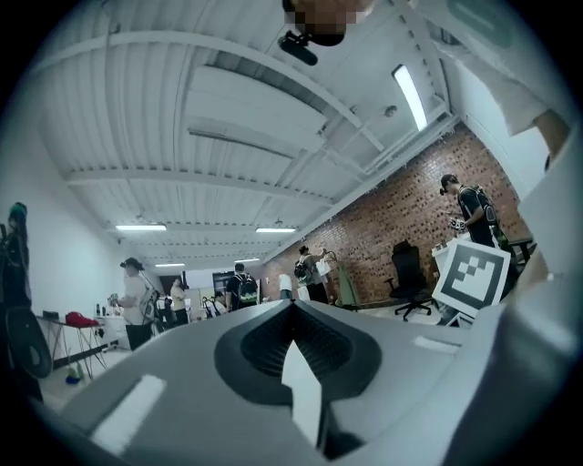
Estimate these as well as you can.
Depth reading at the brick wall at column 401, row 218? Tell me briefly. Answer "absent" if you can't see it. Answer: The depth is 2.28 m.
